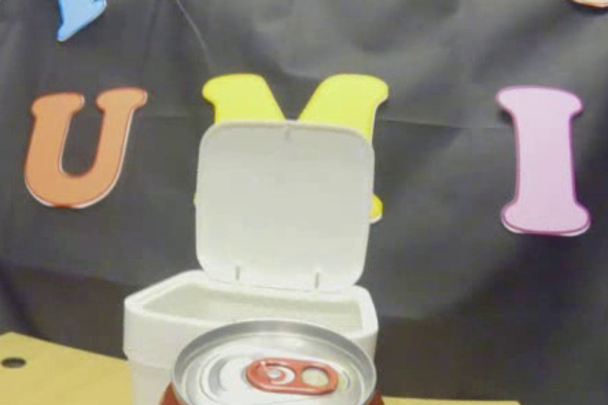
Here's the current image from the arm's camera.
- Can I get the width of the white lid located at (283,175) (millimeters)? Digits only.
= 195
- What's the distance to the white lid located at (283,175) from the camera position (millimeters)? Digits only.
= 470
